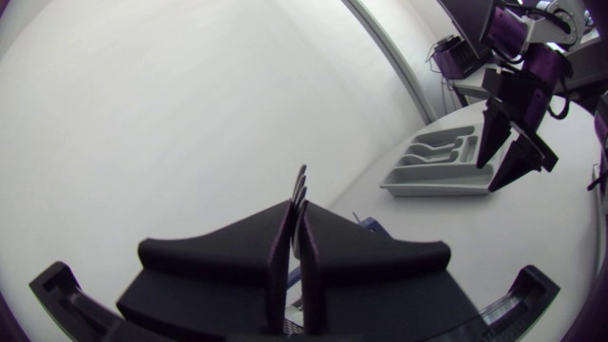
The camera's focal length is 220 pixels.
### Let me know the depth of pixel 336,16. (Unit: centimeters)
The depth is 104.0 cm.

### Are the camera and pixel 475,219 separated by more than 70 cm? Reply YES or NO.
NO

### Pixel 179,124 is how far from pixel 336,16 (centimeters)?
~101.4 cm

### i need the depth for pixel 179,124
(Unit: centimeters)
Roughly 67.9 cm from the viewpoint.

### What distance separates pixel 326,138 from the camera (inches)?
Its depth is about 35.1 in.

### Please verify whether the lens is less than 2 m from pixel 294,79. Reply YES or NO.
YES

